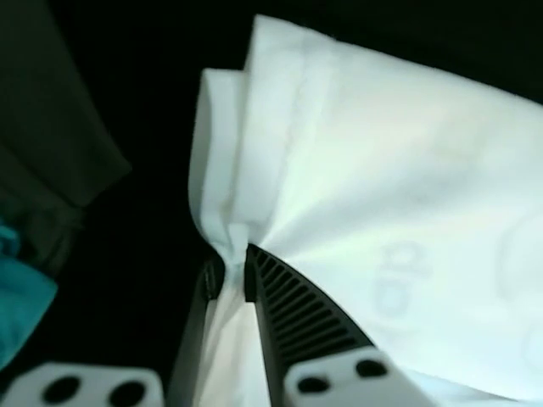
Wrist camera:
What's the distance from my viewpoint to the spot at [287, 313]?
Roughly 105 mm.
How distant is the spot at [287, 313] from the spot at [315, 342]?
It comes to 13 mm.
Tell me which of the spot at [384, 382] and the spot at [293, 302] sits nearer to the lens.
The spot at [384, 382] is nearer.
